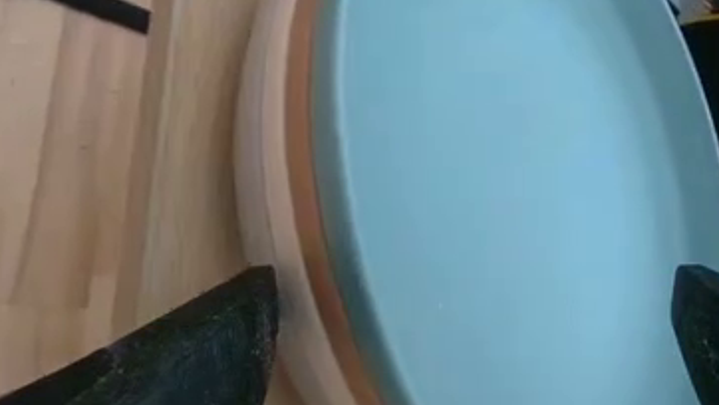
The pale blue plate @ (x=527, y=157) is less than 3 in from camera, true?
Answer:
No.
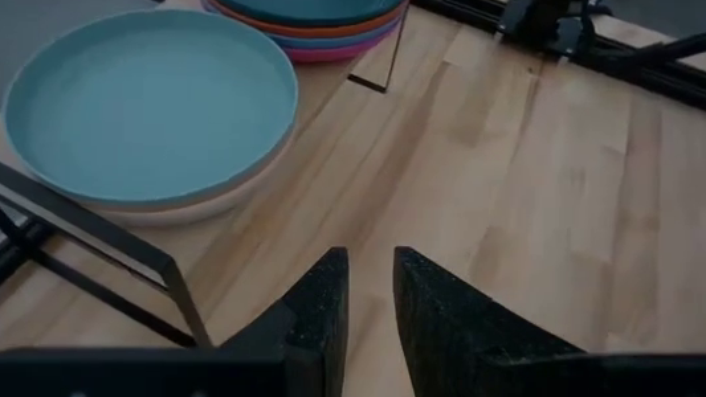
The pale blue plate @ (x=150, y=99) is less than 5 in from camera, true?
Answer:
No.
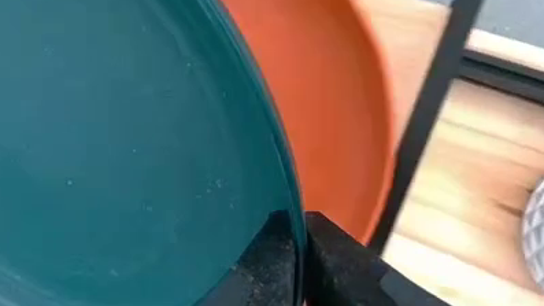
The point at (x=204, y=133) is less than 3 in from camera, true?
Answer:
No.
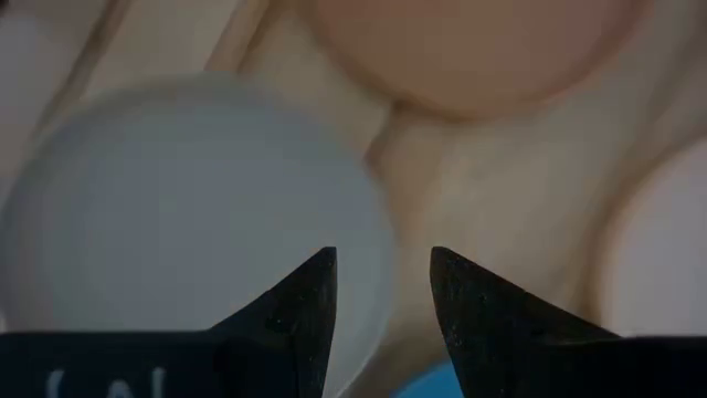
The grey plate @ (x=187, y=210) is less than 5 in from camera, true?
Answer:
No.
